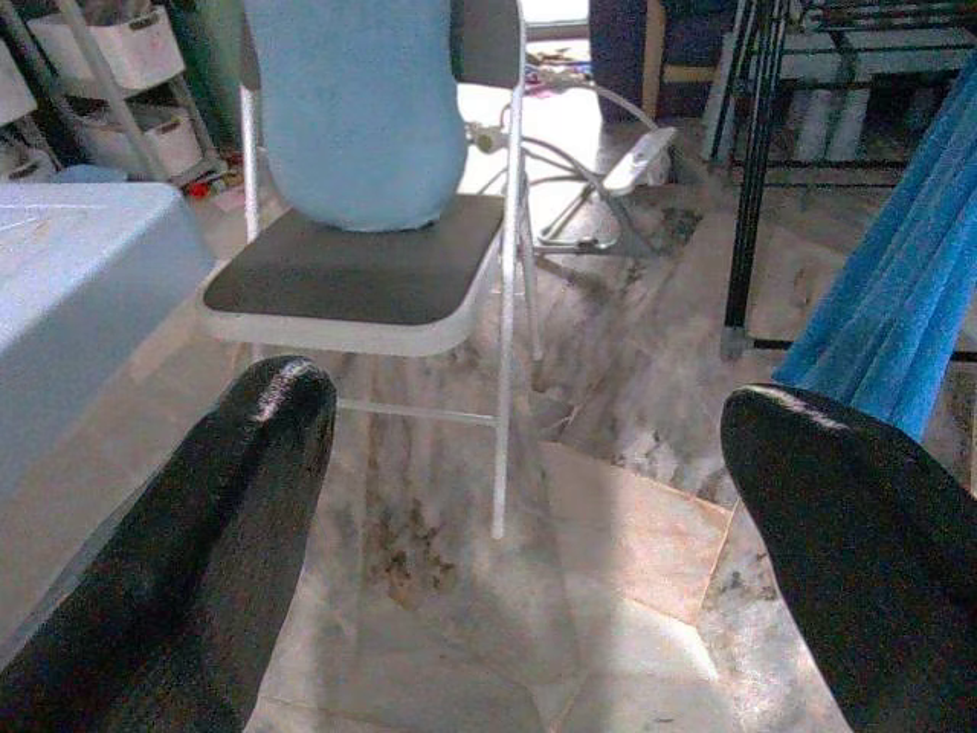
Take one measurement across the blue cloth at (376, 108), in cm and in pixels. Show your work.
True span ≈ 27.7 cm
Endpoints: (264, 122), (455, 99)
Span in pixels = √((455 − 264)² + (122 − 99)²) = 192 px
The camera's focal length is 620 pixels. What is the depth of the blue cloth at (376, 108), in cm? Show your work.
Distance = focal length × true span / span in pixels = 620 × 27.7 / 192 = 89.4 cm
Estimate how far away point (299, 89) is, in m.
0.88
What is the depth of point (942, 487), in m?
0.07
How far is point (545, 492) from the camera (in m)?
1.01
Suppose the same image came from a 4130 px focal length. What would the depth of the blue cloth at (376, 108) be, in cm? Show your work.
Distance = focal length × true span / span in pixels = 4130 × 27.7 / 192 = 595.8 cm
